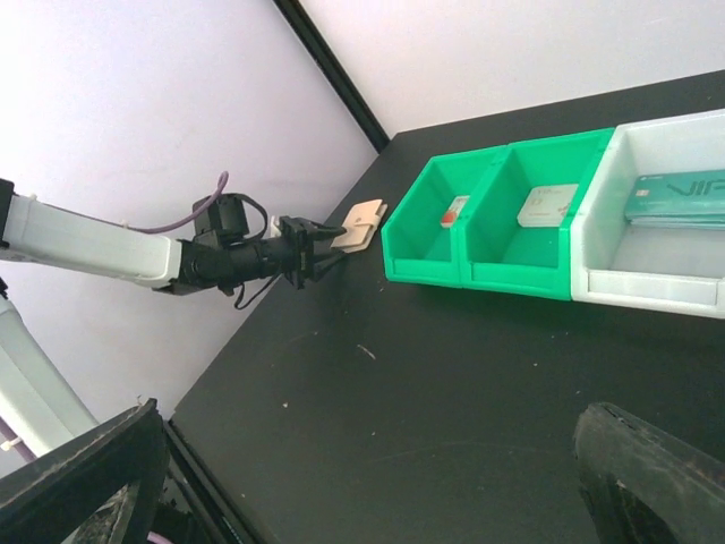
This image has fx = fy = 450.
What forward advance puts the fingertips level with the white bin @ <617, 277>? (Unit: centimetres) 25.9
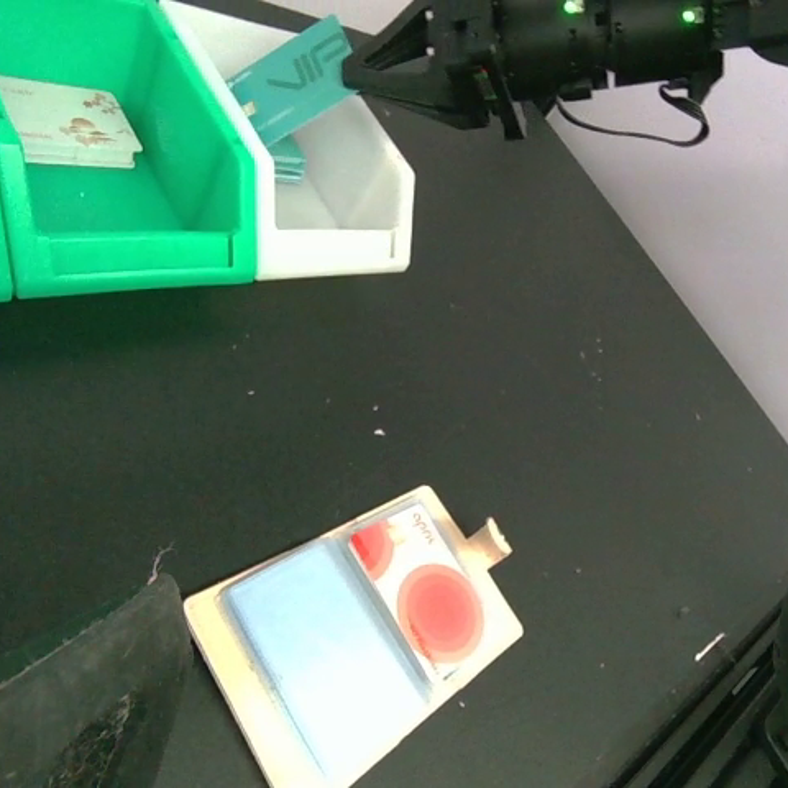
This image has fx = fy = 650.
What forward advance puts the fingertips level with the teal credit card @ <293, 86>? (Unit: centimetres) 36.3
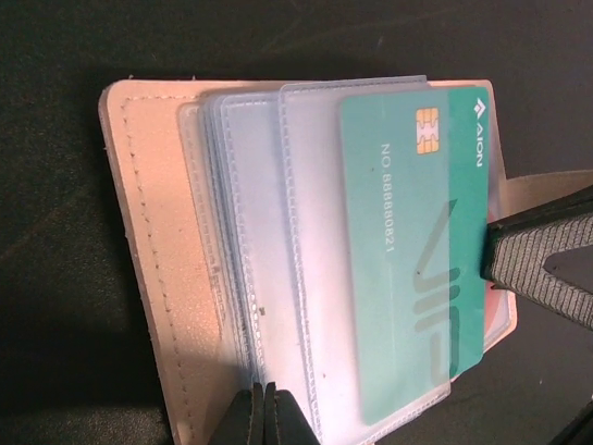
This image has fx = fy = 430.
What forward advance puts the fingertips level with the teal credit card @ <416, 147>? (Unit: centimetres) 4.0
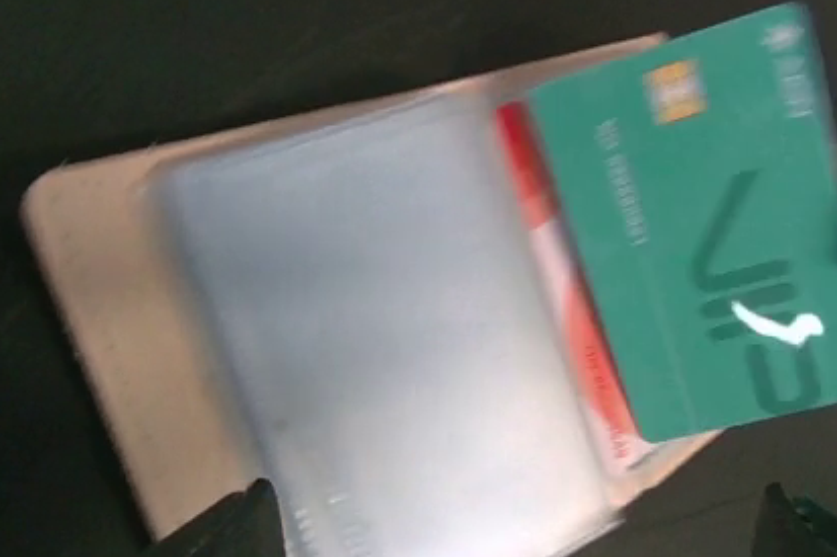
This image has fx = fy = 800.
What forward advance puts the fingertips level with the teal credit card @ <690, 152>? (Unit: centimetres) 7.9
